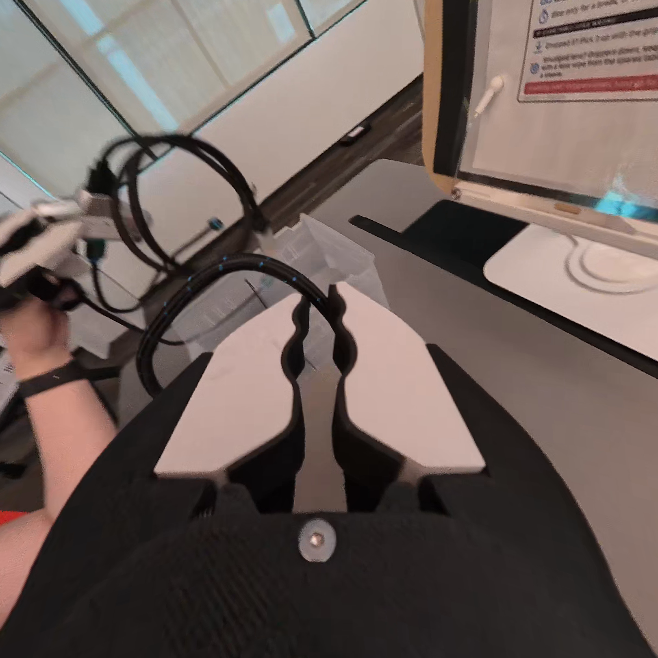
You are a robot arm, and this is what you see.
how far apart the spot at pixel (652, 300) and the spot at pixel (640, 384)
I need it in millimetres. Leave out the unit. 88
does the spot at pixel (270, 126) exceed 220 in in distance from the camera Nope
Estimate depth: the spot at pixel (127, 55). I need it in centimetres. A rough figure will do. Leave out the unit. 202
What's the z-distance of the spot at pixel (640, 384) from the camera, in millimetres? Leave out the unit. 285
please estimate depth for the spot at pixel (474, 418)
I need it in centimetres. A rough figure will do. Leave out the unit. 8
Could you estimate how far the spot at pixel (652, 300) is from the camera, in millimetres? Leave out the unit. 312
